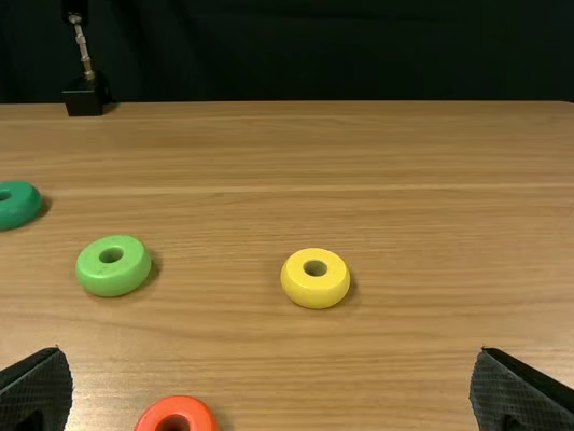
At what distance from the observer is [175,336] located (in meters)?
0.271

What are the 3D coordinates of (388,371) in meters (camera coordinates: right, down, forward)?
(0.062, 0.095, 0.256)

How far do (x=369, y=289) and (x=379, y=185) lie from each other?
0.146m

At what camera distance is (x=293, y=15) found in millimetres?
641

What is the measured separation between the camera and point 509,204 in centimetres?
40.7

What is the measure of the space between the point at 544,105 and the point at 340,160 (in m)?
0.360

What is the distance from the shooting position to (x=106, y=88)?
58.9 cm

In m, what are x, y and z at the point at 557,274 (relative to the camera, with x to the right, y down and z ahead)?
(0.210, 0.046, 0.330)

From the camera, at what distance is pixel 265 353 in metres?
0.263

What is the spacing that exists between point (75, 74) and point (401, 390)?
26.51 inches

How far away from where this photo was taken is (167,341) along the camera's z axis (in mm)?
268

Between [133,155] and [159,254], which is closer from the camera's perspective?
[159,254]

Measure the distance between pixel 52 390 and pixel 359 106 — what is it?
0.565 m

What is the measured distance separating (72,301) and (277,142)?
29.1 cm

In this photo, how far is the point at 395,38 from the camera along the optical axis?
65.7 centimetres

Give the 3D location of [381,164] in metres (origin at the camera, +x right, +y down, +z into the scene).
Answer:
(0.103, -0.056, 0.462)

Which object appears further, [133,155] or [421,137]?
[421,137]

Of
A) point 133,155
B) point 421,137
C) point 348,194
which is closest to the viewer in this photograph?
point 348,194

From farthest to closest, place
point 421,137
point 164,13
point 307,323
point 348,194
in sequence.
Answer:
point 164,13 → point 421,137 → point 348,194 → point 307,323

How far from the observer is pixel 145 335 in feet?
0.889

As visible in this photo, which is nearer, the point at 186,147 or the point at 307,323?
the point at 307,323

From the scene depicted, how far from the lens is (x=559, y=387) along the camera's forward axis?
73 mm

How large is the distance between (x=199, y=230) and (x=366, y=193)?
6.55 inches
